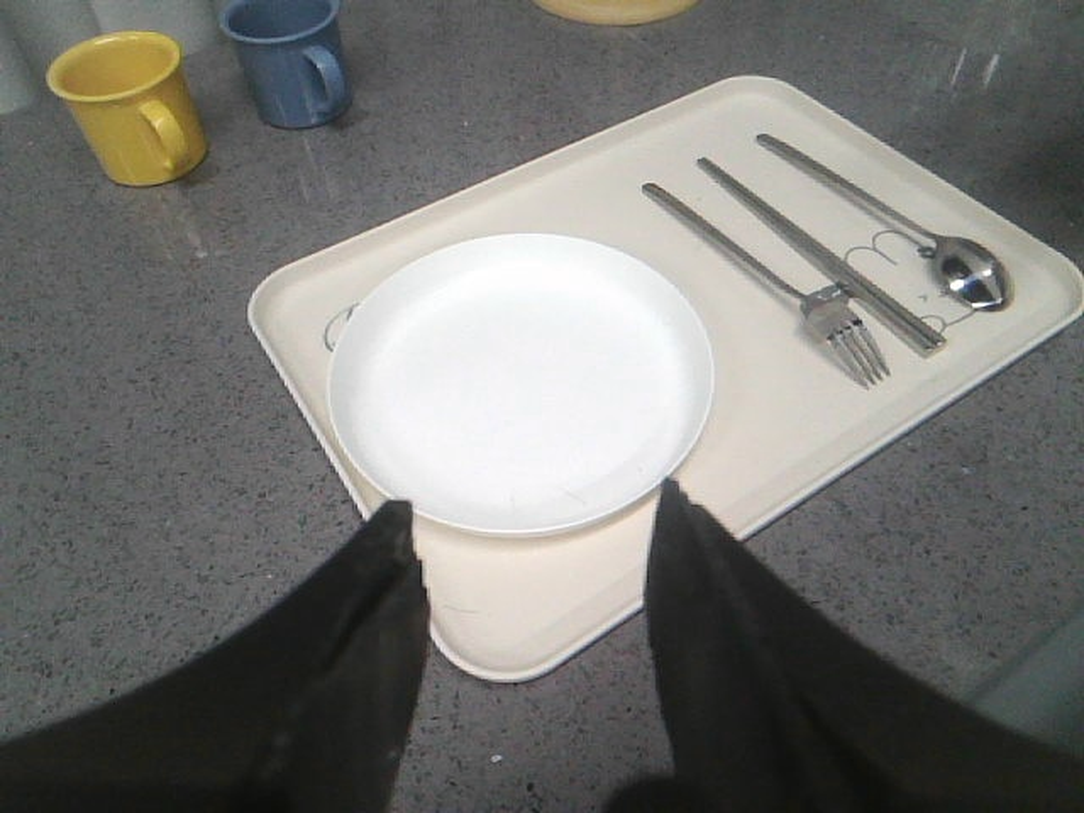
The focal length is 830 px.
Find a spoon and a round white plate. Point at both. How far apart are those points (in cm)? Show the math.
Spoon: pixel (976, 278), depth ≈ 43.6 cm
Round white plate: pixel (520, 385), depth ≈ 40.9 cm
Difference across the image ≈ 24.3 cm
Depth difference = 43.6 - 40.9 = 2.7 cm
Distance = √(difference across the image² + depth difference²) = √(24.3² + 2.7²) = 24.4 cm
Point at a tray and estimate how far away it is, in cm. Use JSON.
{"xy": [517, 602], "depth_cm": 34.0}
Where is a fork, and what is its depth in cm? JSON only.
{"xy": [834, 322], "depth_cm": 41.1}
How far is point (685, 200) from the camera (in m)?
0.500
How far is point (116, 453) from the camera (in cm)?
39.8
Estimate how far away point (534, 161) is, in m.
0.510
